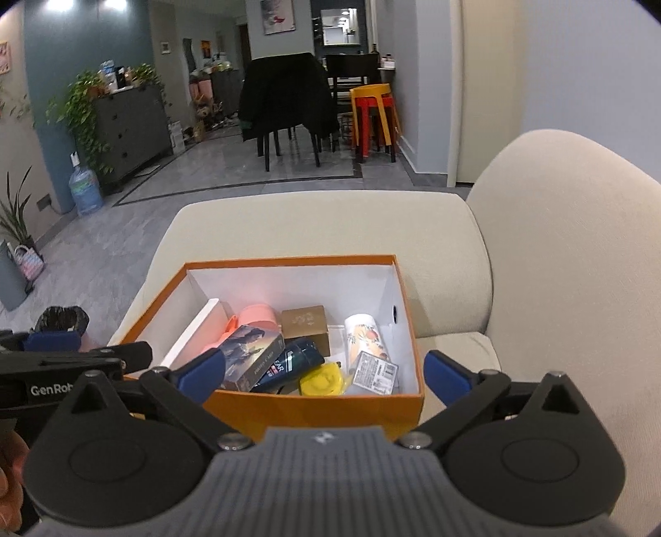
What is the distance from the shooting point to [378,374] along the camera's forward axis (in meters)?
0.295

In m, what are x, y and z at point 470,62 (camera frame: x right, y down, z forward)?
(0.779, -1.214, 1.281)

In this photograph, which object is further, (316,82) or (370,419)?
(316,82)

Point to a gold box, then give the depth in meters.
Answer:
(306, 324), 0.378 meters

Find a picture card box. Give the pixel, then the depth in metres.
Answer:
(252, 357), 0.302 metres

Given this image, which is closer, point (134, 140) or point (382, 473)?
point (382, 473)

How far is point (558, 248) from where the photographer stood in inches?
11.63

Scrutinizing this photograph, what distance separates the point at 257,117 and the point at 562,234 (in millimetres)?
2018

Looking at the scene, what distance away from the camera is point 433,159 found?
1713mm

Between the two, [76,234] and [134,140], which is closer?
[76,234]

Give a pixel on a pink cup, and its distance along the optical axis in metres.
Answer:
(258, 316), 0.368 metres

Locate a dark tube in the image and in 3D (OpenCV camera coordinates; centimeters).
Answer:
[293,364], at (-3.9, 8.9, 32.3)

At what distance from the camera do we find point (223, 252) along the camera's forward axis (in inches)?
19.10

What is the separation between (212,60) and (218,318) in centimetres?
547.2

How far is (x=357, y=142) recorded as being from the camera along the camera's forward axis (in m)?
2.149

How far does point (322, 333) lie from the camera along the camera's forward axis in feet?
1.202

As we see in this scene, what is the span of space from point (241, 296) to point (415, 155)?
5.558 ft

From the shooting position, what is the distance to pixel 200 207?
0.579m

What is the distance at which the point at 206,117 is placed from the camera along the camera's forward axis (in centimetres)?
396.3

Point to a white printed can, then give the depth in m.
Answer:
(366, 339), 0.376 m

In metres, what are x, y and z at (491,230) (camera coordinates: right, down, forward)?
(0.265, -0.083, 0.459)

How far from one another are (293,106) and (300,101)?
53 millimetres
